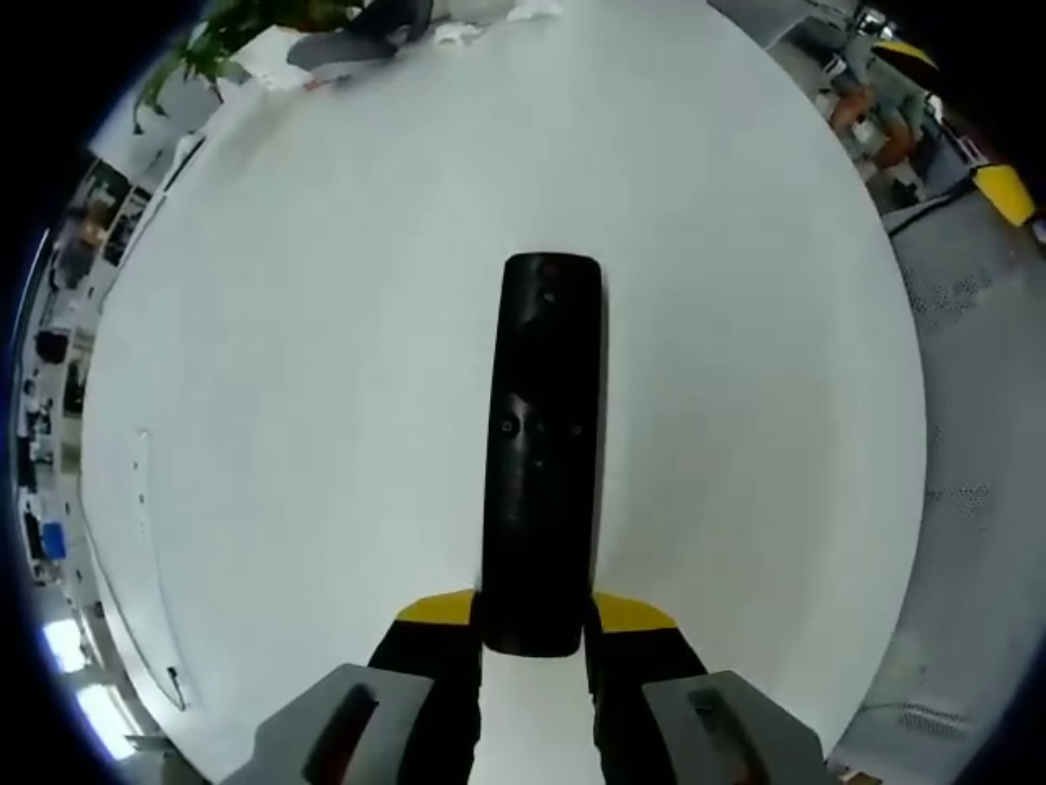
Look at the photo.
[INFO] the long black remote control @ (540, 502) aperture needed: 35mm
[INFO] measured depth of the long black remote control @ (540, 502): 108mm
